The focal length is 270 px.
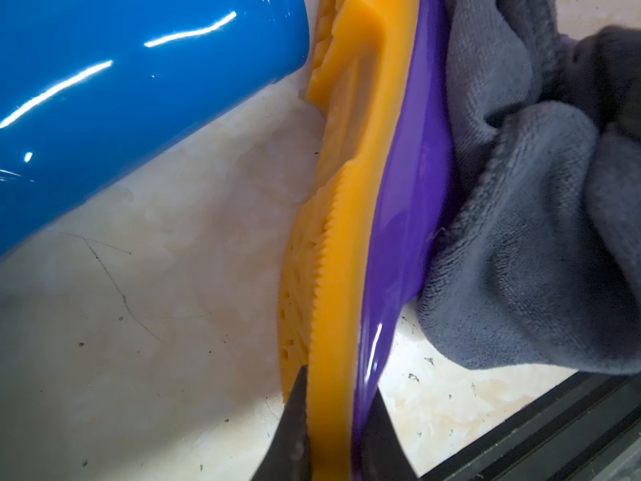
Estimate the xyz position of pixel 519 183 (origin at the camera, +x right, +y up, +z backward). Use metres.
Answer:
(0.067, 0.018, -0.088)

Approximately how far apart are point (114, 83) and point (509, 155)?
0.139 metres

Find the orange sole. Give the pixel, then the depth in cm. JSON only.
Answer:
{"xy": [351, 208], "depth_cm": 6.8}

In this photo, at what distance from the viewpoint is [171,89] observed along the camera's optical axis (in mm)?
107

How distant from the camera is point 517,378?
0.591 ft

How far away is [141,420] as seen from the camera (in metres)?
0.130

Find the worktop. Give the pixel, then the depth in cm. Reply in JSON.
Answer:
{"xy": [108, 333], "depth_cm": 12.8}

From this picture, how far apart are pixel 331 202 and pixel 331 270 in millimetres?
17

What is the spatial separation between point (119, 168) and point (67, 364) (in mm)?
84

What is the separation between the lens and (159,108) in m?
0.109

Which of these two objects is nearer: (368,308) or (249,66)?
(368,308)

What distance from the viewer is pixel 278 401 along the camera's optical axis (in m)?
0.144

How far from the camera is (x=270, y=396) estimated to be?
0.143 metres

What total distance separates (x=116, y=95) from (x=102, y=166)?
0.029m

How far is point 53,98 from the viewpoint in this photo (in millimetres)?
92

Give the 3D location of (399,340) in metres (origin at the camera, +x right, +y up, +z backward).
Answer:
(0.048, -0.056, -0.161)

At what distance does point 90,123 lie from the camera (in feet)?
0.327

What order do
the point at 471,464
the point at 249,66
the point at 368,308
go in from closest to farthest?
the point at 368,308 < the point at 249,66 < the point at 471,464

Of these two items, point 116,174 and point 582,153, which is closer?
point 582,153
